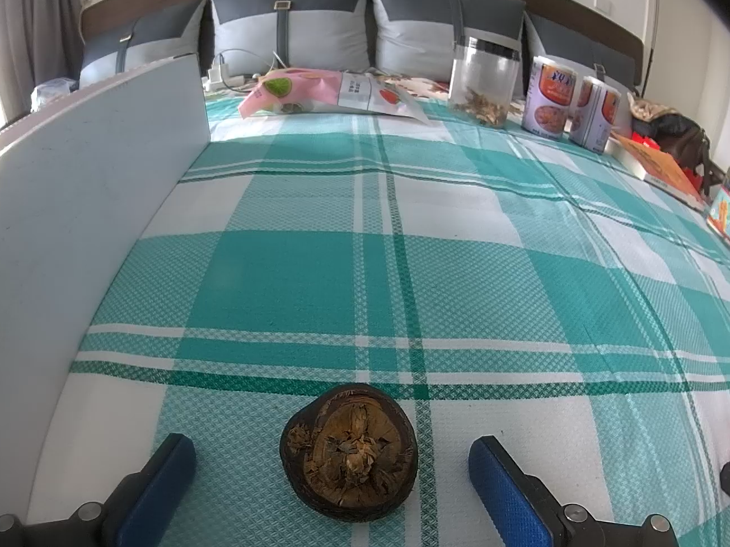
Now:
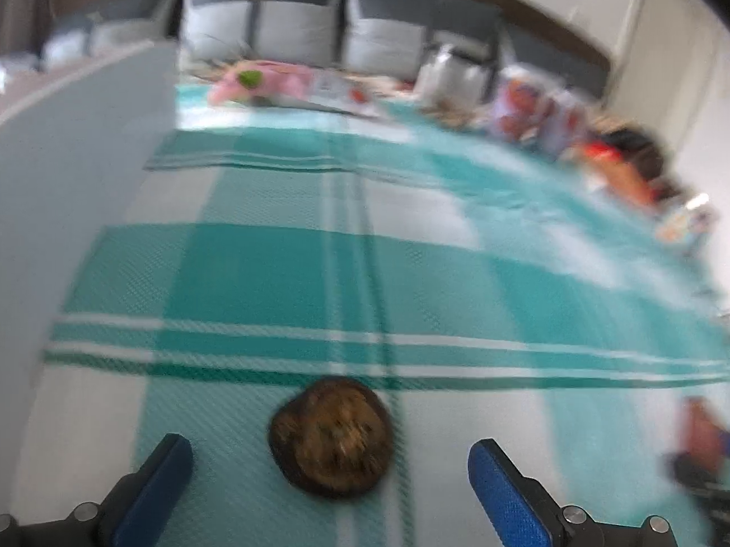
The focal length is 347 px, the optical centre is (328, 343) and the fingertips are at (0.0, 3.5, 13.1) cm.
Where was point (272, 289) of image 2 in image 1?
[297, 295]
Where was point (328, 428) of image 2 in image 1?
[337, 439]
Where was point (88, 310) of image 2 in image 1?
[113, 320]
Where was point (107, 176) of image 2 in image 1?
[134, 190]
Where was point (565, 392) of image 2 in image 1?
[611, 398]
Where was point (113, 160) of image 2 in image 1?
[140, 174]
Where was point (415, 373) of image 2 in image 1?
[447, 380]
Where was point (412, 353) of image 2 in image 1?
[444, 359]
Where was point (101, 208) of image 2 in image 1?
[129, 221]
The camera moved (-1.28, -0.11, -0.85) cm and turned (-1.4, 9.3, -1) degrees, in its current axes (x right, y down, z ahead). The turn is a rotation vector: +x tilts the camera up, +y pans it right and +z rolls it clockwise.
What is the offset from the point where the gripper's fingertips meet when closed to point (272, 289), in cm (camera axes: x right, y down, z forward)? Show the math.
In image 1: (297, 295)
Lens distortion: small
Without the rotation = (297, 295) rotated by (1.4, -9.3, 1) degrees = (240, 284)
Disparity in x = 240 - 272 = -32 px
Pixels from centre = 240 - 328 = -88 px
Depth = (focal length * move right - pixels from centre * move ahead) / disparity = (347 * (-1.28) - (-88) * (-0.85)) / (-32) = (-444.16 - 74.8) / (-32) = -518.96 / (-32) = 16.2 cm
Right of the camera = (x - centre x) * depth / focal length = (272 - 328) * 16.2 / 347 = -2.6 cm
Down from the camera = (y - centre y) * depth / focal length = (289 - 343) * 16.2 / 347 = -2.5 cm
Offset = (right, down, depth) - fingertips = (-2.6, -2.5, 16.2) - (0.0, 3.5, 13.1) = (-2.6, -6.0, 3.1) cm
Between the fingers? no
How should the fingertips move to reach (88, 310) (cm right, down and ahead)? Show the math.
In image 1: (113, 320)
Lens distortion: too large to triangulate
Depth by eye ~ 13.7 cm
Right of the camera ~ -11.6 cm
Down from the camera ~ -1.6 cm
Offset = (right, down, depth) - fingertips = (-11.6, -1.6, 13.7) - (0.0, 3.5, 13.1) = (-11.6, -5.1, 0.6) cm
Between the fingers? no
